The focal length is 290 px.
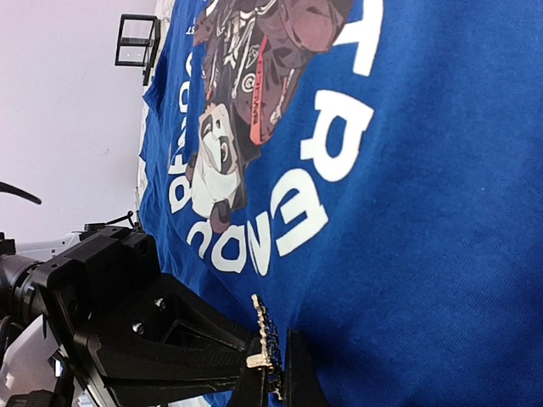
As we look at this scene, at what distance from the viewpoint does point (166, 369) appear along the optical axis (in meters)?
0.102

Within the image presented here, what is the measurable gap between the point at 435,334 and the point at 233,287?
0.383 ft

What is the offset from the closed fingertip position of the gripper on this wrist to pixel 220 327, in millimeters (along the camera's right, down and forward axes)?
(-22, 8, 36)

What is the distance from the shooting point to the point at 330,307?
9.4 cm

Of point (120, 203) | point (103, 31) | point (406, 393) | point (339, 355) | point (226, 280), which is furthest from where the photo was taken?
point (120, 203)

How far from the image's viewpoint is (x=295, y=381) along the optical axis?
0.220 feet

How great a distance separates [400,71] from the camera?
0.069 m

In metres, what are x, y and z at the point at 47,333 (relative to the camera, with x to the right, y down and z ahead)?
(-0.103, 0.063, 0.103)

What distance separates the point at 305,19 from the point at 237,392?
12.9 centimetres

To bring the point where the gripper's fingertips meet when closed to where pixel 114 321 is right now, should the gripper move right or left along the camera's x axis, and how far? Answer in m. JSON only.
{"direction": "left", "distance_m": 0.068}

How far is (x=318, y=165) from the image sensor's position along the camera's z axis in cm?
10.1

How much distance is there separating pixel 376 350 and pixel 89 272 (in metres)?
0.119

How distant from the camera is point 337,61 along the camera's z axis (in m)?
0.089

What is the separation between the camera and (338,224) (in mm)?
92

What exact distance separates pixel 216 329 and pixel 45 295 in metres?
0.082

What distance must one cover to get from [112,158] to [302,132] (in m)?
0.707

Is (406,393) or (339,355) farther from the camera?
(339,355)

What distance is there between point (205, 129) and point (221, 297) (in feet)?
0.373

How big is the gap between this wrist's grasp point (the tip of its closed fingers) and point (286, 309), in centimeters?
2.6

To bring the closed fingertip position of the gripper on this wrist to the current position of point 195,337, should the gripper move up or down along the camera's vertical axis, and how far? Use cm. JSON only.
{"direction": "down", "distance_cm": 2.0}

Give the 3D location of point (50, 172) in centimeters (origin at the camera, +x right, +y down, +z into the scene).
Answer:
(-54.6, -7.4, 60.9)

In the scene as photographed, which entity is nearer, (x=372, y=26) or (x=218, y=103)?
(x=372, y=26)

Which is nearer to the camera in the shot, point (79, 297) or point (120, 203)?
point (79, 297)

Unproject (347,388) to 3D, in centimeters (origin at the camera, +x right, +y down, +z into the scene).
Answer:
(3.0, 6.8, 8.8)

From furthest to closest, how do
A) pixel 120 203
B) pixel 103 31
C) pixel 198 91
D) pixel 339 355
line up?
1. pixel 120 203
2. pixel 103 31
3. pixel 198 91
4. pixel 339 355

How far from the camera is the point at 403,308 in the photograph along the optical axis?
2.79 inches

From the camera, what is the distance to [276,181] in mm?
124
